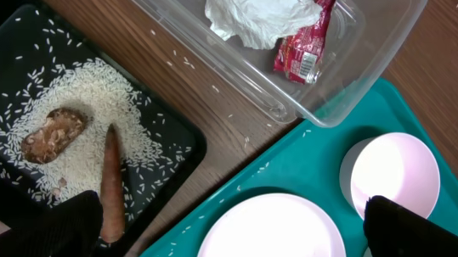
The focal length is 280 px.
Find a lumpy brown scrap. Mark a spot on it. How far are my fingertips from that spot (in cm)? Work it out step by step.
Where the fingertips would meet: pixel (232, 206), depth: about 9.5 cm
Lumpy brown scrap: pixel (53, 133), depth: about 27.9 cm
Forward = object depth - fingertip depth = 27.9 - 9.5 = 18.4 cm
Right of the fingertips: about -18.4 cm
Down from the fingertips: about -0.9 cm
Straight-line distance = sqrt(forward^2 + right^2 + down^2) = sqrt(18.4^2 + (-18.4)^2 + (-0.9)^2) = 26.0 cm
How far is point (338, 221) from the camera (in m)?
0.362
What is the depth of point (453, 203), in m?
0.390
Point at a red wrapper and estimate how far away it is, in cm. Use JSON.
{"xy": [307, 36], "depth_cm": 33.1}
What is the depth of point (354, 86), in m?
0.265
